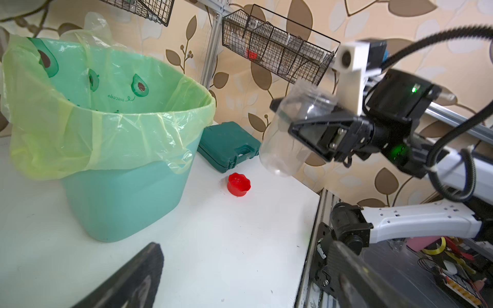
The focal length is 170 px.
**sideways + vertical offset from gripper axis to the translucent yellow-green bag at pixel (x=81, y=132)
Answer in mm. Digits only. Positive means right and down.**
-165, -28

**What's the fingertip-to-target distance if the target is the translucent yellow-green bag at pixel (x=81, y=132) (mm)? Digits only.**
195

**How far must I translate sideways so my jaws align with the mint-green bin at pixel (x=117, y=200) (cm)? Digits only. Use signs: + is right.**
-18.7

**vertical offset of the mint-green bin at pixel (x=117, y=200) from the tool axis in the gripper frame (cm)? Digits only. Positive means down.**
8.1

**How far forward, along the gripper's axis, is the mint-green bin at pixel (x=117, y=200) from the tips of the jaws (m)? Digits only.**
0.131

